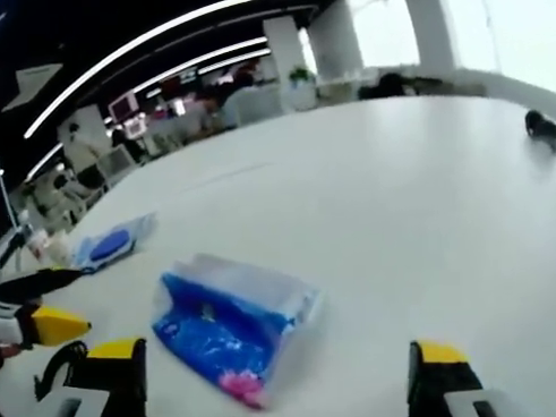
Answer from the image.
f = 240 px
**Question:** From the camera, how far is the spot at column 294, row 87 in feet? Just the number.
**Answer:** 10.2

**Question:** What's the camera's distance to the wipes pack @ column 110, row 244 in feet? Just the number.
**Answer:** 1.2

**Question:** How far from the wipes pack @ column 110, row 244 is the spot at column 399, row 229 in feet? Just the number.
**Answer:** 1.6

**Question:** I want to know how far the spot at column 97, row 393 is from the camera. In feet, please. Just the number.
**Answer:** 0.4

